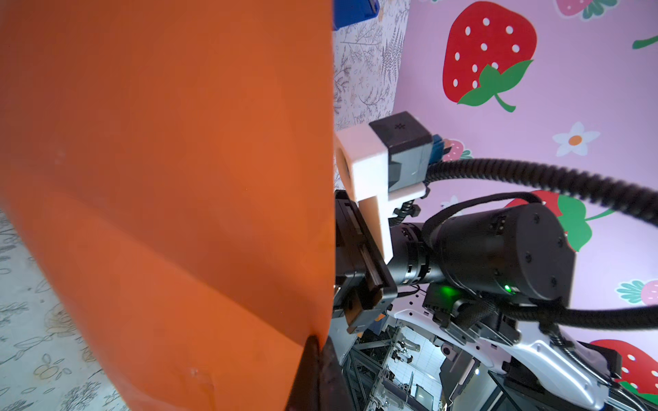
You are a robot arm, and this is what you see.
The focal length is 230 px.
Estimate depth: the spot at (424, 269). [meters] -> 0.199 m
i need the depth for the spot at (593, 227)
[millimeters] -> 471 mm
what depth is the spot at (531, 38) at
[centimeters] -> 44.7 cm
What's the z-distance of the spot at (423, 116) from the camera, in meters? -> 0.591 m
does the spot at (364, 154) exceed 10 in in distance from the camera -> no
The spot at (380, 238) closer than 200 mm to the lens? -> yes
